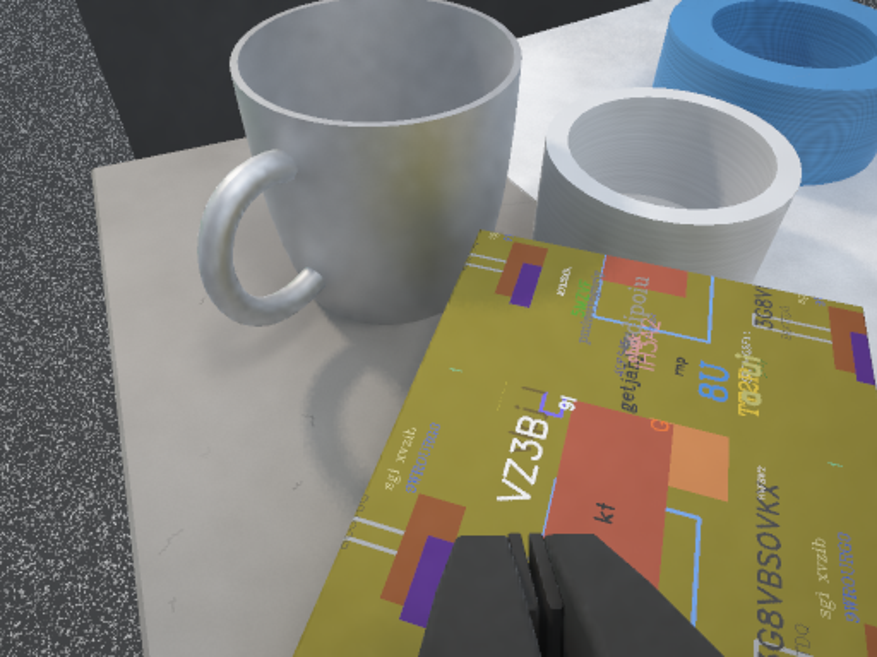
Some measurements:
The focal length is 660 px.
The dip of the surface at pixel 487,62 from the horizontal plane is 89 deg.
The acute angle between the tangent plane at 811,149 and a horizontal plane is 90 deg.
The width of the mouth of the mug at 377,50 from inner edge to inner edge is 3.5 inches.
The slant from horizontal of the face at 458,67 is 89 deg.
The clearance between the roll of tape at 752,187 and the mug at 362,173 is 0.6 inches.
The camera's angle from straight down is 43 deg.
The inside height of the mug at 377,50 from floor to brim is 3.4 inches.
